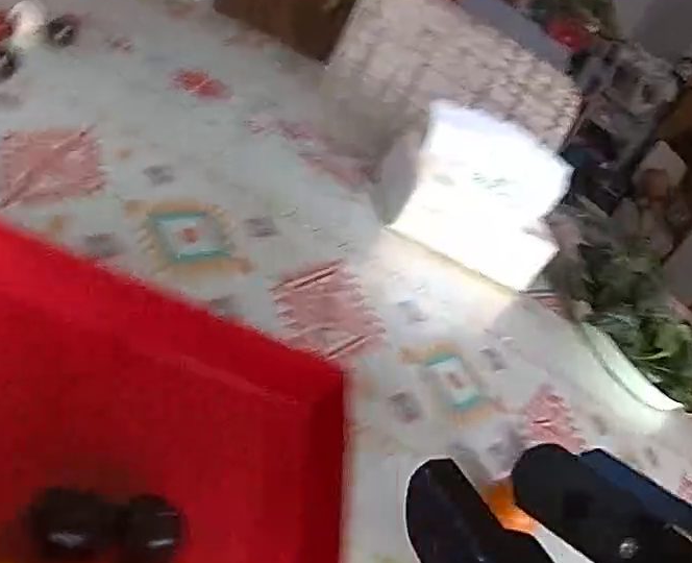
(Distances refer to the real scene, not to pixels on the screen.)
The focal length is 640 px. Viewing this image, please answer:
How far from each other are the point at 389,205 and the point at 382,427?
21.4cm

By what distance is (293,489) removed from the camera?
0.260 metres

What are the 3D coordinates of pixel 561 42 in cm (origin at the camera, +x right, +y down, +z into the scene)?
(104.4, -106.9, 271.1)

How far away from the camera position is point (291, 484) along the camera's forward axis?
261 millimetres

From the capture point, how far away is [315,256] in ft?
1.317

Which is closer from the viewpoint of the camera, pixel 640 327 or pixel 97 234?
pixel 97 234

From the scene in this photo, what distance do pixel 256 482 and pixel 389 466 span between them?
0.258 ft

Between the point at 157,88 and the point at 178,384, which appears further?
the point at 157,88

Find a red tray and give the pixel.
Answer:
(201,337)

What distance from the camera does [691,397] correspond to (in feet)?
1.675

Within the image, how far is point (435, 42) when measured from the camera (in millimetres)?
909

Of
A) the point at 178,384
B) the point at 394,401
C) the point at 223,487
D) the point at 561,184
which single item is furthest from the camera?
the point at 561,184

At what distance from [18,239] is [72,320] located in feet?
0.141

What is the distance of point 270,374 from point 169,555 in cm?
10.5

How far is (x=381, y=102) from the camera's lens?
2.347ft

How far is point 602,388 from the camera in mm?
501

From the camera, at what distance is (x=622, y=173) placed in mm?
3739

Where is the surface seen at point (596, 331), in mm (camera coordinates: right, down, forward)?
(221, 41, 528)
